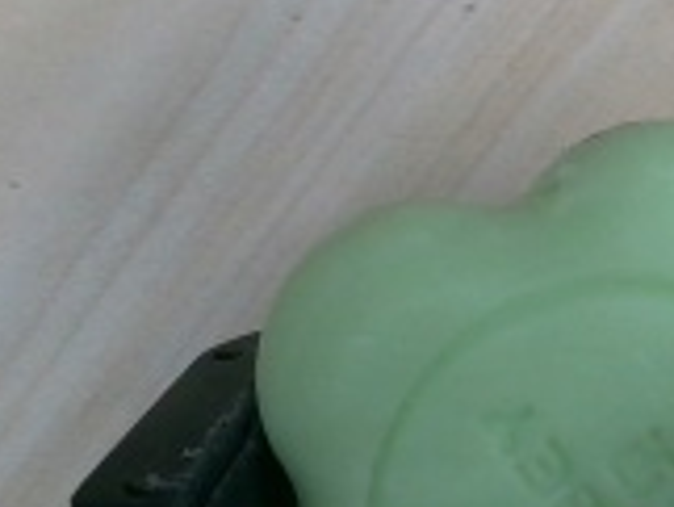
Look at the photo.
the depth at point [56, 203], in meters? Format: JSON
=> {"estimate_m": 0.14}
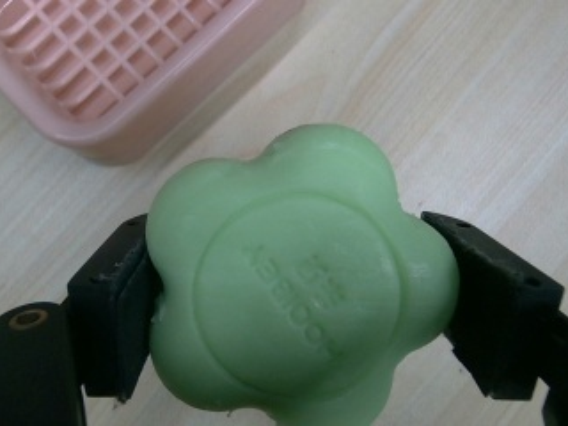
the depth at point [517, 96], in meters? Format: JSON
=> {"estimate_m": 0.17}
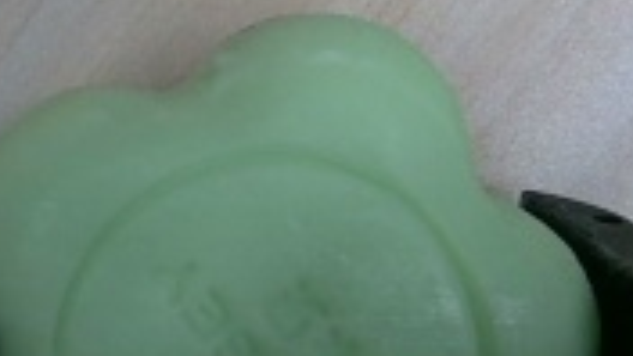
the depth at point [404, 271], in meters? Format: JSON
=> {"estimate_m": 0.07}
